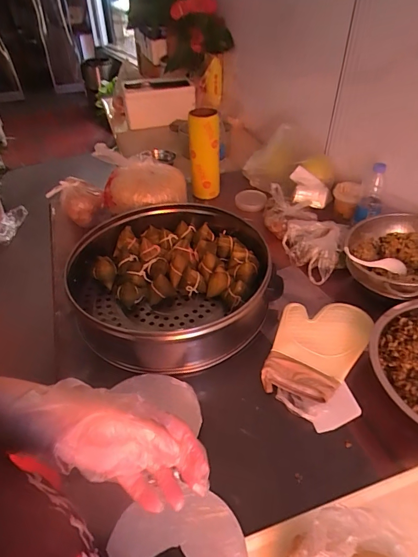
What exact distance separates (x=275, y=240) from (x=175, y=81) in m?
1.118

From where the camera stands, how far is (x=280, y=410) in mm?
705

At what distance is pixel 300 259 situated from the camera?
99.6 centimetres

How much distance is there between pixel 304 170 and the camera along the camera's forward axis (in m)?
1.151

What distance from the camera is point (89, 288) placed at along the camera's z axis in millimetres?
934

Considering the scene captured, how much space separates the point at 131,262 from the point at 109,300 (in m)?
0.106

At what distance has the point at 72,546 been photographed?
0.269m

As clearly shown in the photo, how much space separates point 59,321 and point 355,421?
0.666 metres

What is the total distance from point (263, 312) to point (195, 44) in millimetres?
1486

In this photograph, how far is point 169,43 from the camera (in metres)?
2.056

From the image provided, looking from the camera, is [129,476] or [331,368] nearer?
[129,476]

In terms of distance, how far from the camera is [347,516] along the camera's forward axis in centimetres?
48.4

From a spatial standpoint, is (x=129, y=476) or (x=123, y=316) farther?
(x=123, y=316)

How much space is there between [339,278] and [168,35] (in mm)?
1729

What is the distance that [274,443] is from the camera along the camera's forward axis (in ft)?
2.200

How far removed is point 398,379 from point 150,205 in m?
0.727

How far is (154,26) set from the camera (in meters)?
2.129

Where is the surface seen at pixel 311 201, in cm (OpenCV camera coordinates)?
(29.1, -21.8, 109.0)

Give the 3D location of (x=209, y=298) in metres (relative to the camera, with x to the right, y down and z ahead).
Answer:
(0.001, 0.046, 0.908)

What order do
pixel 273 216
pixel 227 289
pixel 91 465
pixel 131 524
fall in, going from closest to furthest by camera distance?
pixel 91 465 < pixel 131 524 < pixel 227 289 < pixel 273 216

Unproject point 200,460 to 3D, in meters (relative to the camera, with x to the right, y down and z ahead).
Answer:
(-0.008, 0.169, 0.357)

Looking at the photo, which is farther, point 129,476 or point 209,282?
point 209,282

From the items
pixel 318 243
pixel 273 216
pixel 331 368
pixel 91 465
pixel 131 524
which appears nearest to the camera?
pixel 91 465
